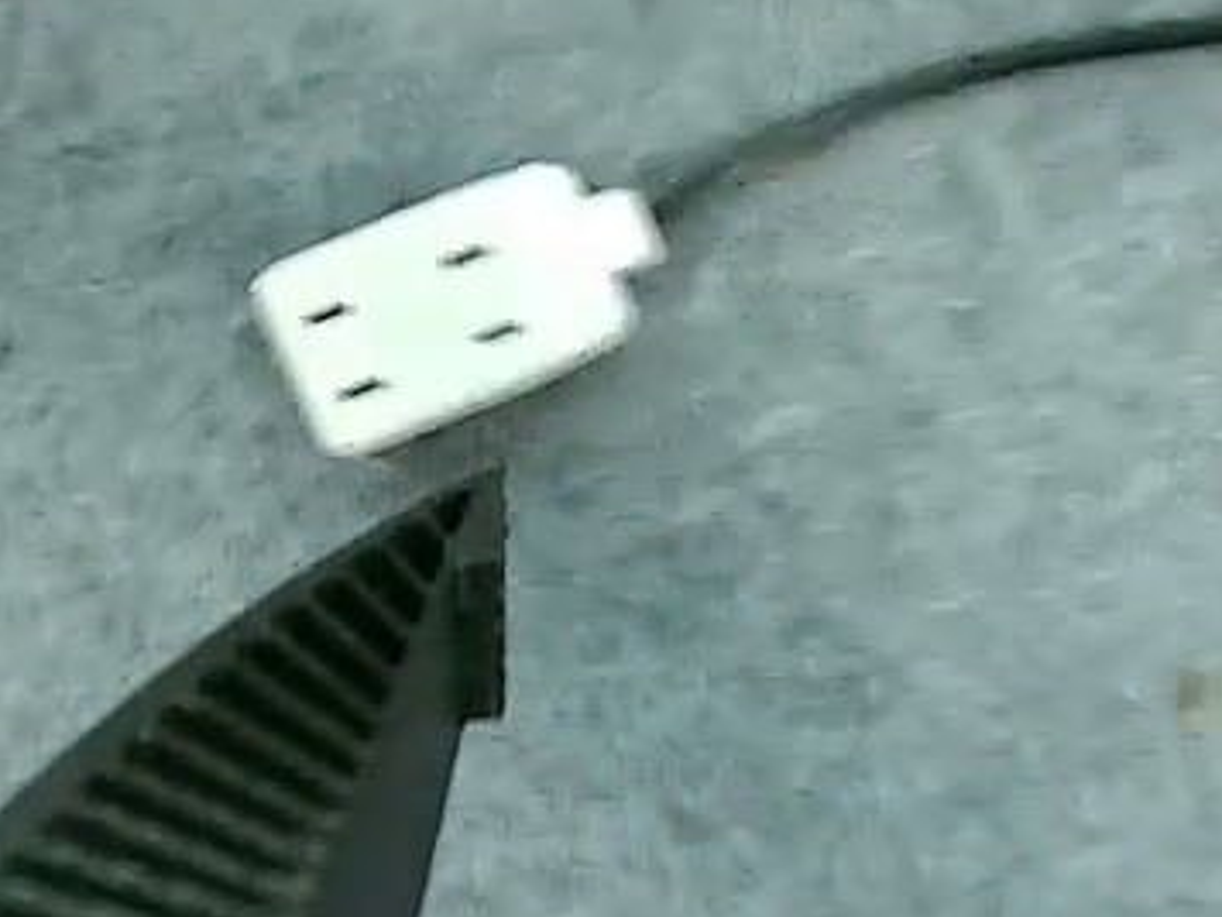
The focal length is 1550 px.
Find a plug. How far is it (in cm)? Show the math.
Position in the image: (478, 293)
Opposite edges: (286, 375), (653, 222)
Apparent span = sqrt((653 - 286)^2 + (375 - 222)^2) = 398 px
Actual span ≈ 5.8 cm
Depth = focal length * actual span / apparent span = 1550 * 5.8 / 398 = 22.6 cm
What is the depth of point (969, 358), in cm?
23.7
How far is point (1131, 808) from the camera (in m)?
0.240
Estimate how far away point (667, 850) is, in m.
0.245
